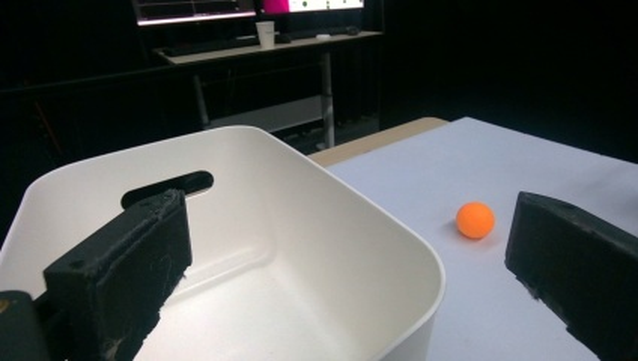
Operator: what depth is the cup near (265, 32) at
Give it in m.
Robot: The cup near (265, 32) sits about 1.489 m away.
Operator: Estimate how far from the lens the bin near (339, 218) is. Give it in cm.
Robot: It's about 22.4 cm away.
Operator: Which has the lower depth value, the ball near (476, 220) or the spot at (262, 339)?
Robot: The spot at (262, 339) is closest.
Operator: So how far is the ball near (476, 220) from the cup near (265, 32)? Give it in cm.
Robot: approx 140.5 cm
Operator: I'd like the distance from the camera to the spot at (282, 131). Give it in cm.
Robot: Approximately 246.7 cm.
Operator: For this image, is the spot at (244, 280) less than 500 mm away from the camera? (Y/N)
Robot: Y
